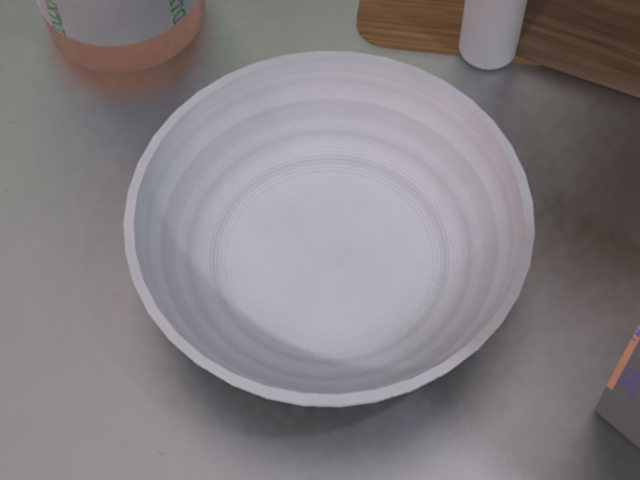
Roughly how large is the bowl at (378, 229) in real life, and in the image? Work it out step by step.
Physical size ~ 12.2 cm
Edge pixels: (124, 229), (533, 229)
Apparent size = 533 - 124 = 409 px
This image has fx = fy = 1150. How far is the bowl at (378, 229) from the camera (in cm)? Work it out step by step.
Depth = focal length * physical size / apparent size = 1150 * 12.2 / 409 = 34.3 cm
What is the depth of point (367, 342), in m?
0.357
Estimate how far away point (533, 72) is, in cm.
41.3
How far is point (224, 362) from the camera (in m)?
0.338
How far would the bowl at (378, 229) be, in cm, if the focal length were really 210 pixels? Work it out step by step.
Depth = focal length * physical size / apparent size = 210 * 12.2 / 409 = 6.3 cm
